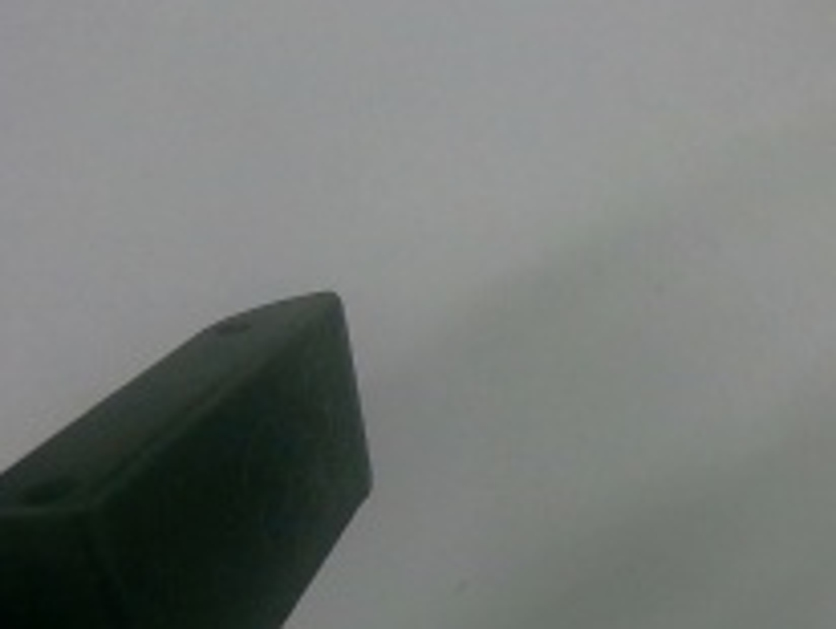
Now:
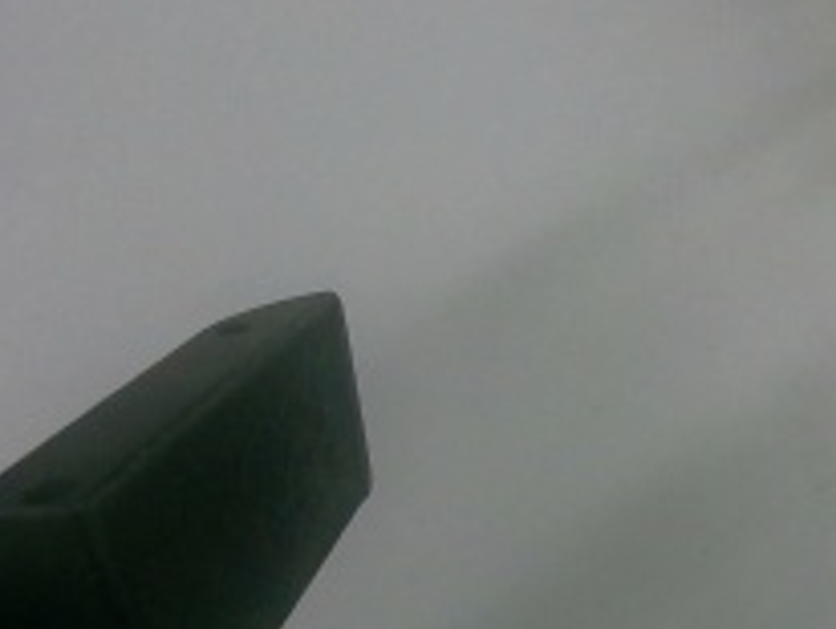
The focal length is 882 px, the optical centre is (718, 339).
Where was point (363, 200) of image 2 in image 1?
[439, 102]
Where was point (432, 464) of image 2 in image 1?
[495, 347]
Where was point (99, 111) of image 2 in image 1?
[196, 10]
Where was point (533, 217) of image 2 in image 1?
[600, 125]
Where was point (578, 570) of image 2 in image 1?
[631, 453]
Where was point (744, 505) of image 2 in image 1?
[794, 402]
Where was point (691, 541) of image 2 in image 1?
[742, 433]
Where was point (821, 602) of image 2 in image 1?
out of view
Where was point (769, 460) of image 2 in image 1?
[819, 362]
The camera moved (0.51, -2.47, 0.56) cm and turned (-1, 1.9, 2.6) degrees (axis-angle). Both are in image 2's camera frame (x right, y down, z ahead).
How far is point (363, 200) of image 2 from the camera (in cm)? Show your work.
In image 1: (439, 102)
Lens distortion: small
With the camera's turn undone = (439, 102) rotated by (1, -1.9, -2.6) degrees = (394, 96)
Shift in y = 96 - 200 = -104 px
Pixels from centre = 96 - 339 = -243 px
Depth = (focal length * move down - pixels from centre * move ahead) / shift = (882 * (-2.47) - (-243) * 0.56) / (-104) = (-2178.54 - (-136.08)) / (-104) = -2042.46 / (-104) = 19.6 cm
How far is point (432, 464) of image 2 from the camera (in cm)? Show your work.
In image 1: (495, 347)
Lens distortion: small
With the camera's turn undone = (495, 347) rotated by (1, -1.9, -2.6) degrees = (464, 342)
Shift in y = 342 - 464 = -122 px
Pixels from centre = 342 - 339 = 3 px
Depth = (focal length * move down - pixels from centre * move ahead) / shift = (882 * (-2.47) - 3 * 0.56) / (-122) = (-2178.54 - 1.68) / (-122) = -2180.22 / (-122) = 17.9 cm
